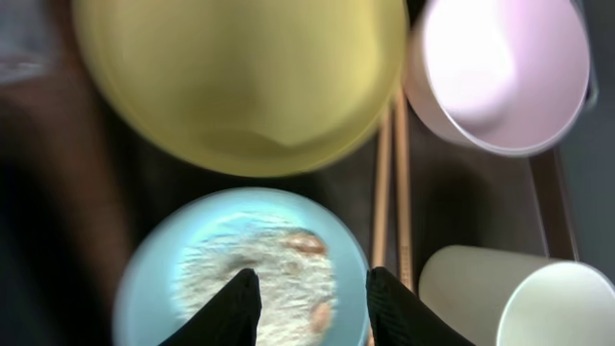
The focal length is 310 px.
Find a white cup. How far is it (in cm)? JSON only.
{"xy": [498, 68], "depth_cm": 22.6}
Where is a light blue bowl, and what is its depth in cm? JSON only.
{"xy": [146, 321], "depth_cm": 16.7}
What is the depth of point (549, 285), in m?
0.161
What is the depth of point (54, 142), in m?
0.173
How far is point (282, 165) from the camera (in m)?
0.195
